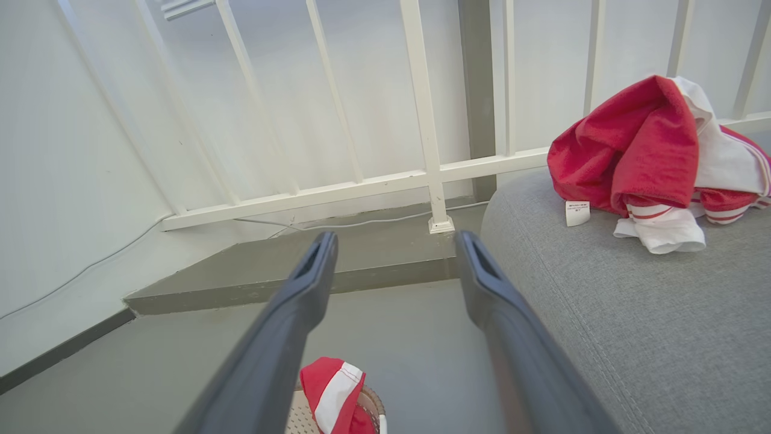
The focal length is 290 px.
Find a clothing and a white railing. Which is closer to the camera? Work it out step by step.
Clothing: pixel (649, 152), depth ≈ 25.6 cm
White railing: pixel (437, 173), depth ≈ 79.7 cm
Comparison: 25.6 < 79.7
Closer to the camera: clothing
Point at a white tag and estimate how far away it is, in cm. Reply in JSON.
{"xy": [576, 207], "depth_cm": 34.6}
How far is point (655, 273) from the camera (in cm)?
25.6
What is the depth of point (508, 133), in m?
0.74
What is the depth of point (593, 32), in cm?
63.1
